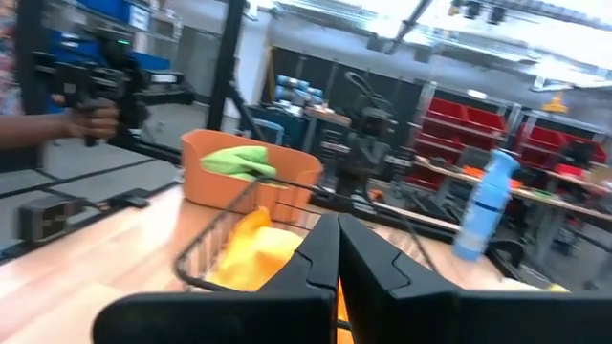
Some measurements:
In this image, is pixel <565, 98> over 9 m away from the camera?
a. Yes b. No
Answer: b
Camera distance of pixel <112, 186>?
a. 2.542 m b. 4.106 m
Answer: a
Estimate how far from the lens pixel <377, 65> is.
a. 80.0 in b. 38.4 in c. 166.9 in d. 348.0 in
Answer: c
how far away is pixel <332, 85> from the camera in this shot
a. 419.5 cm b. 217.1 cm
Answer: a
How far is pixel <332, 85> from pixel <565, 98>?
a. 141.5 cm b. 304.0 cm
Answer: b
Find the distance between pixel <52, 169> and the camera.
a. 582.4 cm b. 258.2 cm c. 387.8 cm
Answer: b
